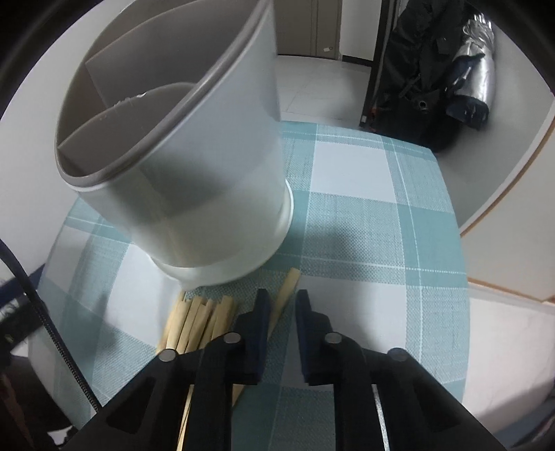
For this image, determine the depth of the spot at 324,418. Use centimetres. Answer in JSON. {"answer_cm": 8.9}
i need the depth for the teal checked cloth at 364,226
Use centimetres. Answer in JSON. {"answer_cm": 14.9}
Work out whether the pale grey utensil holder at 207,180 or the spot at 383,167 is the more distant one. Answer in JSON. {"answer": "spot at 383,167"}
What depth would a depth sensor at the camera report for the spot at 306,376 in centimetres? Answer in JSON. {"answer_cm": 6.7}
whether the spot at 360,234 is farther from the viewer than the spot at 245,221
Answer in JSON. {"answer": true}
